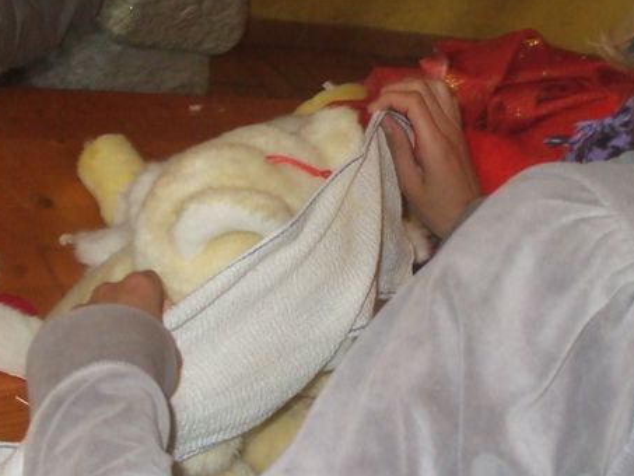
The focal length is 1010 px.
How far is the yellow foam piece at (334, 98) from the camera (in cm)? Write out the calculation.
Endpoints: (296, 108), (365, 96)
Physical size ≈ 9.0 cm
Size in pixels = √((365 − 296)² + (108 − 96)²) = 70 px
Distance = focal length × physical size ÷ size in pixels = 1010 × 9.0 ÷ 70 = 129.9 cm
